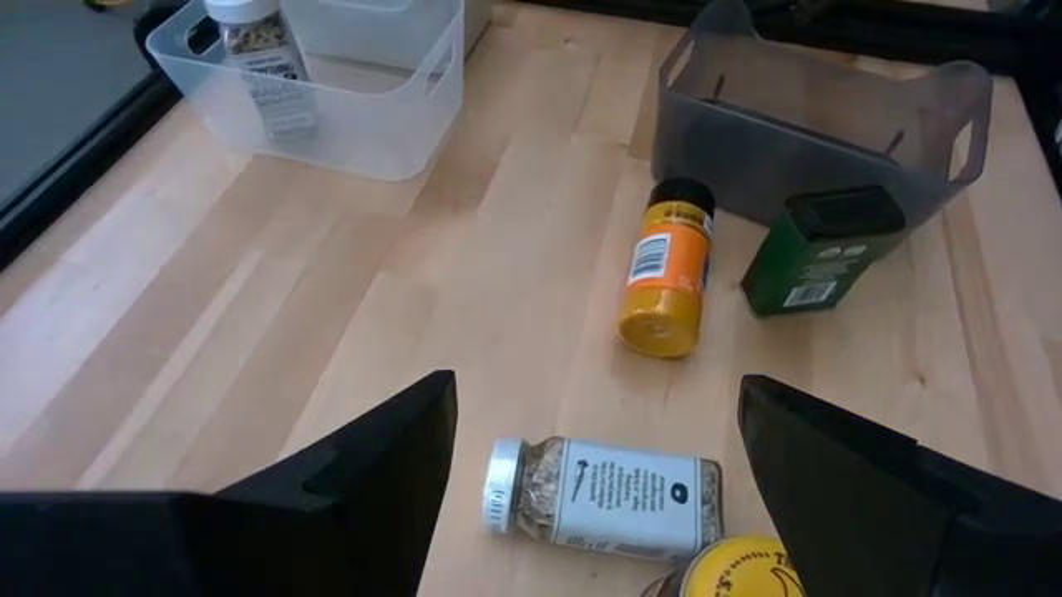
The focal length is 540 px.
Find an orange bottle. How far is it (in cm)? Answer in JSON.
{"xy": [664, 289], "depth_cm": 30.4}
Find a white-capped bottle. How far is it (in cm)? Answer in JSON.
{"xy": [258, 52], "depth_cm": 37.1}
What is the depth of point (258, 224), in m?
0.390
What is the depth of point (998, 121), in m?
0.469
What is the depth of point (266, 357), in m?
0.330
